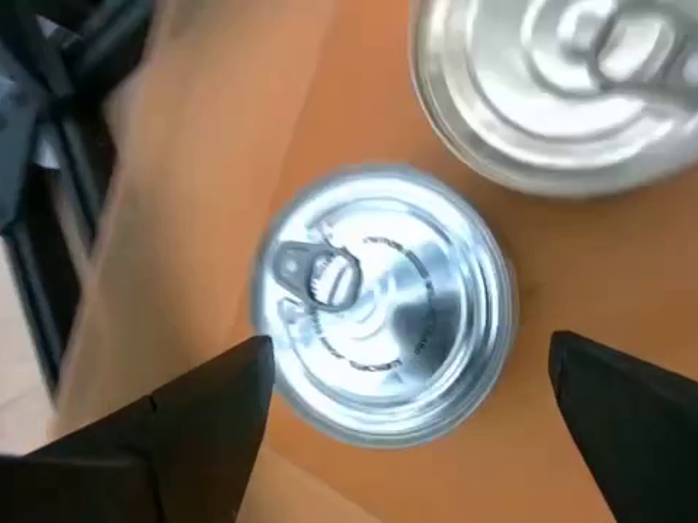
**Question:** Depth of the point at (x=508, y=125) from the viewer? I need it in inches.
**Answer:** 4.6 in

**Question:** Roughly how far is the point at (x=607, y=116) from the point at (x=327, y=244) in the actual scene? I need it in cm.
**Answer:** 7.5 cm

